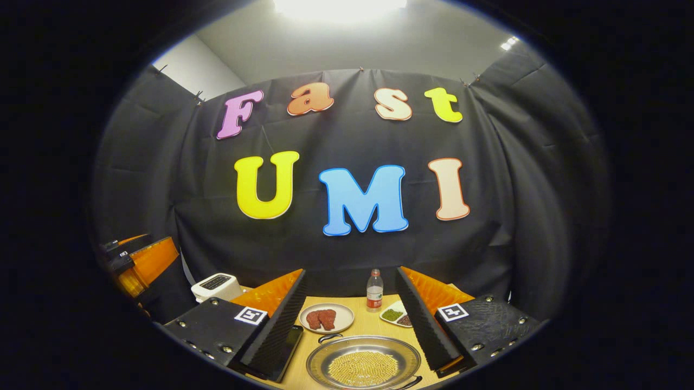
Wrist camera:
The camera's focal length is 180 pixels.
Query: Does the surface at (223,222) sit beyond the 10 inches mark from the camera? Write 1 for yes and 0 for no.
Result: 1
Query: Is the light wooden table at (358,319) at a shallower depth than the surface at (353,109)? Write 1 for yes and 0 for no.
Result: 1
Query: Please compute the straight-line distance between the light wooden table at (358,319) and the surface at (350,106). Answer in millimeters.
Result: Roughly 1032 millimeters
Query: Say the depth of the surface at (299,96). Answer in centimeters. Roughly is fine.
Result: Roughly 73 centimeters
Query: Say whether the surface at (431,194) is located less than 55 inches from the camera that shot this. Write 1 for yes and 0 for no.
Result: 1
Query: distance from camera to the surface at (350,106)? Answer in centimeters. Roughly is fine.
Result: Roughly 71 centimeters
